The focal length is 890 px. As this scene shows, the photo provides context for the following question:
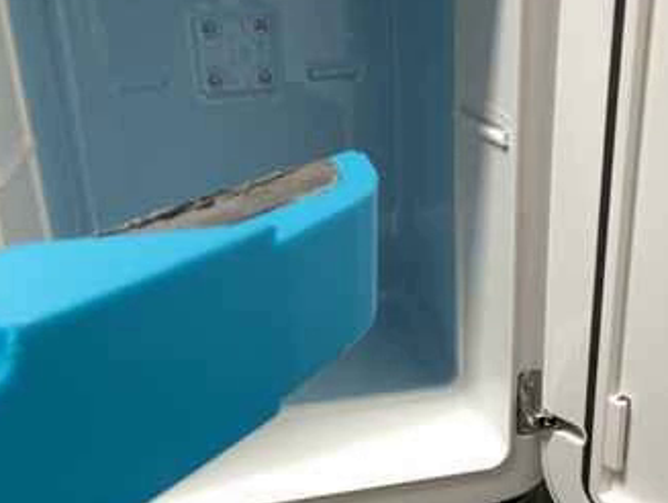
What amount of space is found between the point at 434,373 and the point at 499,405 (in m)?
0.080

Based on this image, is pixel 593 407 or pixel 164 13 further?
pixel 164 13

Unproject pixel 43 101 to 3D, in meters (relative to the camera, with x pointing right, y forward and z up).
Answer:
(-0.156, 0.500, 0.080)

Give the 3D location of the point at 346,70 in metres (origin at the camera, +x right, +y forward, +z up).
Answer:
(0.008, 0.561, 0.112)

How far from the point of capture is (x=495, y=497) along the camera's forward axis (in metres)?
0.433

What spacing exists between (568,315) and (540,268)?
0.083 ft

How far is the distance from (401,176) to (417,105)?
0.057 meters

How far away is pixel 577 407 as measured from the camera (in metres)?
0.385

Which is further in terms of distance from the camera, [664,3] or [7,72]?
[7,72]

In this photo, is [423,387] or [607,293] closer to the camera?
[607,293]

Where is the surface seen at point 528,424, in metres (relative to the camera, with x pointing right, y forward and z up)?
(0.092, 0.413, -0.082)

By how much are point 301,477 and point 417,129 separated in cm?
22.3

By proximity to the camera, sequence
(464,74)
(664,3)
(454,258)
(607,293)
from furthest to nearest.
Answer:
(454,258) > (464,74) > (607,293) > (664,3)

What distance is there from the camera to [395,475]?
42.8 centimetres

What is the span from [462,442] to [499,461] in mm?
27

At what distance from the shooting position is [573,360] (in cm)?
38.1

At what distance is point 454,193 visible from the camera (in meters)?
0.467

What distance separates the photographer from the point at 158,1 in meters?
0.527

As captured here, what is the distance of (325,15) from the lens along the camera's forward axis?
1.796 feet

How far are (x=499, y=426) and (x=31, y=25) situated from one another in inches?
12.56

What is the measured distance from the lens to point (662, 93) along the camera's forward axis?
0.320 m

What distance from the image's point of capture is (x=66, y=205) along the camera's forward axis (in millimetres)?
542

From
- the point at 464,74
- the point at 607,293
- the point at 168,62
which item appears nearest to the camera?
the point at 607,293
